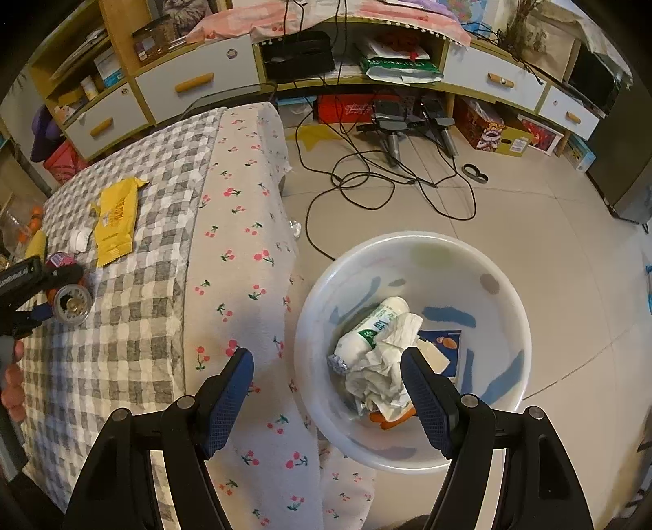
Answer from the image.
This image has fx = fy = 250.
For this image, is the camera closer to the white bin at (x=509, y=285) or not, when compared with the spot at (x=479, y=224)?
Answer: yes
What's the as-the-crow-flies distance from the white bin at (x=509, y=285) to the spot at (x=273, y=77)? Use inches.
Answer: That's roughly 29.2 inches.
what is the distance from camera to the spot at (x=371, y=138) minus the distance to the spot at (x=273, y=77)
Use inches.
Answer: 7.3 inches behind.
